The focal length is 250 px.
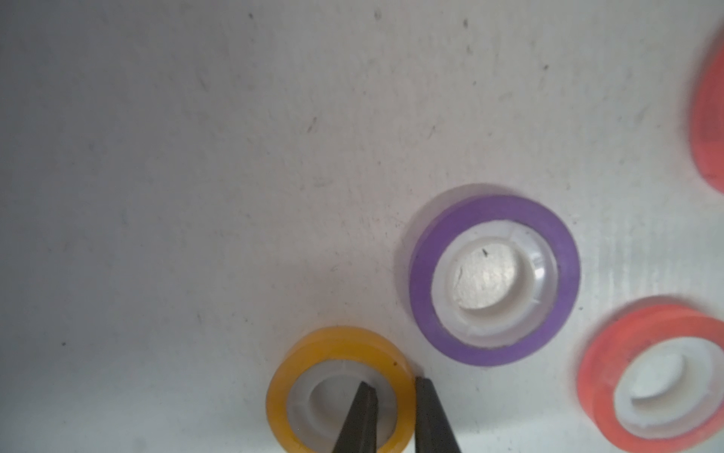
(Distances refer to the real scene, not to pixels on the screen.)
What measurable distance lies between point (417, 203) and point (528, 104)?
0.132 ft

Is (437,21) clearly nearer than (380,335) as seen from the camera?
Yes

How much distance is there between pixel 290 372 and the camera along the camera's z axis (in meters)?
0.085

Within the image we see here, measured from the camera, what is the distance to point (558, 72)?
0.231ft

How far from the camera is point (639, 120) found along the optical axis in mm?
73

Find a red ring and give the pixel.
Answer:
(611, 377)

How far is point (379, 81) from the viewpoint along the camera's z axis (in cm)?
7.1

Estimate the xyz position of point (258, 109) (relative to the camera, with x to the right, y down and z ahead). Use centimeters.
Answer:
(-3.5, -3.5, 7.2)

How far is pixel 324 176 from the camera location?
0.077 meters

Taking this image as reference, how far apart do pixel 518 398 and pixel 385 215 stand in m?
0.081

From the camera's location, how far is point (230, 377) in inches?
3.65

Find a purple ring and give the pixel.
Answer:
(549,251)

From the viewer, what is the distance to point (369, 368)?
8.4cm

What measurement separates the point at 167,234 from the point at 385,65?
83 millimetres

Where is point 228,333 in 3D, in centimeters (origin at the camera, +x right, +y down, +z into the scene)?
(-5.4, 3.0, 8.8)

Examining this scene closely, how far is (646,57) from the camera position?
70 mm

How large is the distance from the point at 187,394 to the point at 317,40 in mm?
121

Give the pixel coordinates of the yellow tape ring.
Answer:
[337, 344]
